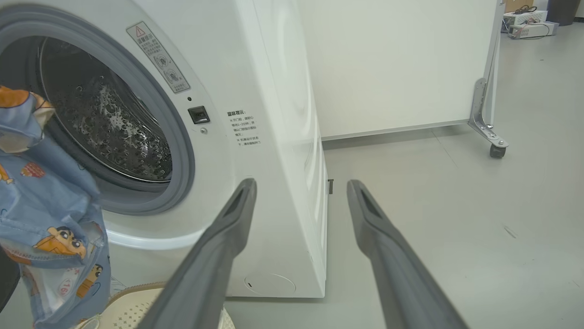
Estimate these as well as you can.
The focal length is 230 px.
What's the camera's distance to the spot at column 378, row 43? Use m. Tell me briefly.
0.695 metres.
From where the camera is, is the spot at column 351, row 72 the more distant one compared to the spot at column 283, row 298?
yes
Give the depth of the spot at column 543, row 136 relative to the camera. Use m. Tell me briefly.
The depth is 0.754 metres.
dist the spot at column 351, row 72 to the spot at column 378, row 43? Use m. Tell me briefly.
That's roughly 0.110 metres.
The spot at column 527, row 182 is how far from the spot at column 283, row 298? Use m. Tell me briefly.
Looks like 0.716 metres.
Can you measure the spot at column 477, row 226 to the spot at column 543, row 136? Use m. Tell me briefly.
Best guess: 0.511 metres.
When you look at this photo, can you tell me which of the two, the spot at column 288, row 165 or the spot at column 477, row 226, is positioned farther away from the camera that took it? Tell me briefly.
I'd go with the spot at column 477, row 226.
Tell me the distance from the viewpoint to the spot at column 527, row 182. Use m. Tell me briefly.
The camera is 0.618 metres from the spot at column 527, row 182.
